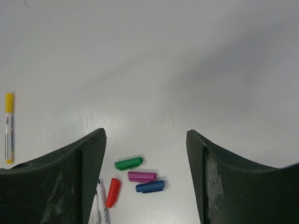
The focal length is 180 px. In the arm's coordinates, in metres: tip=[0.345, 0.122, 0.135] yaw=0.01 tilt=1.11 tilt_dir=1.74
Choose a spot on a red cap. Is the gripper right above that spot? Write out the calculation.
Red cap: pixel (112, 192)
Going straight down, the gripper lands at: (178, 138)
Offset right in the image ≈ -0.098 m
Offset up in the image ≈ -0.077 m
Image right, in the arm's axes = (cos(yaw), sin(yaw)) = (cos(0.01), sin(0.01)) = (1.000, 0.010)
Image up, in the arm's axes = (-sin(yaw), cos(yaw)) = (-0.010, 1.000)
Move = offset right * image right + offset up * image up = -0.098 * (1.000, 0.010) + (-0.077) * (-0.010, 1.000) = (-0.097, -0.078) m
Target = tip + move = (0.345, 0.122) + (-0.097, -0.078) = (0.248, 0.044) m
Distance to move = sqrt((-0.097)^2 + (-0.078)^2) = 0.124 m
Lined up (within 0.02 m)? 0.124 >= 0.02, so no
